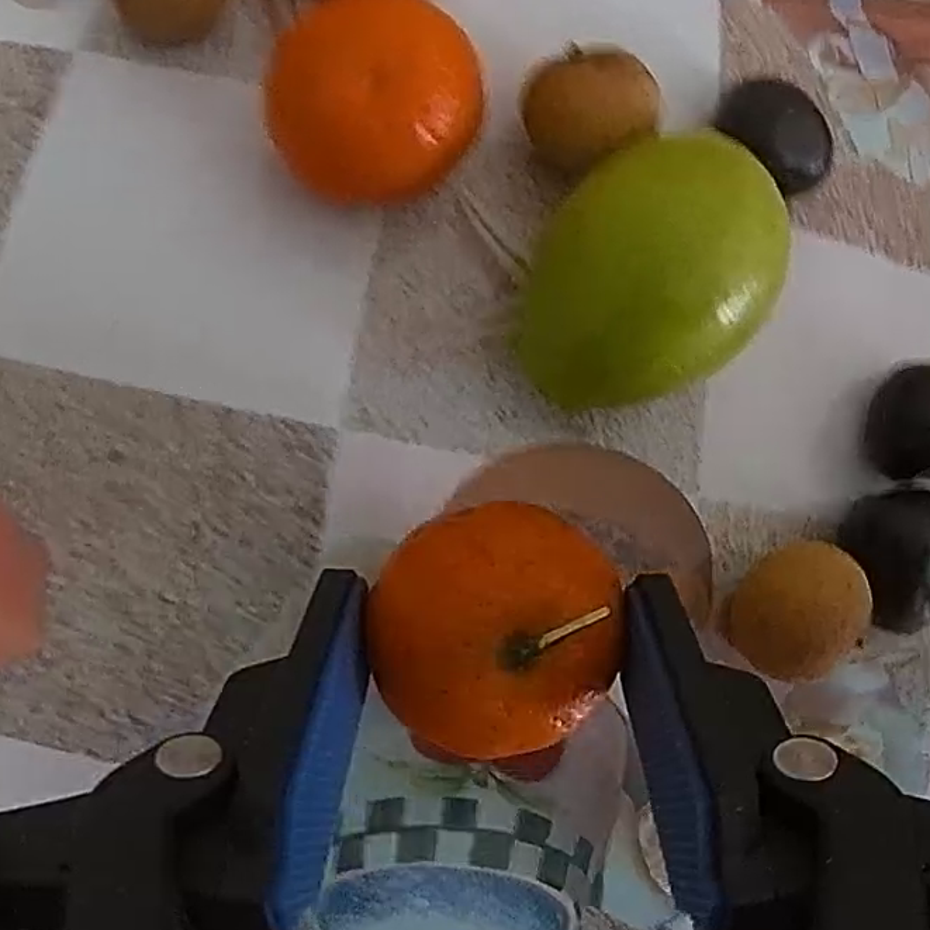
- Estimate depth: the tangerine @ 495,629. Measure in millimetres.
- 108 mm or so.
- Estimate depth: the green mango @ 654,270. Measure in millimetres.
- 129 mm or so.
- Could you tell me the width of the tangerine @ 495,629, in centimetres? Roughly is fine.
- Around 3 cm across.
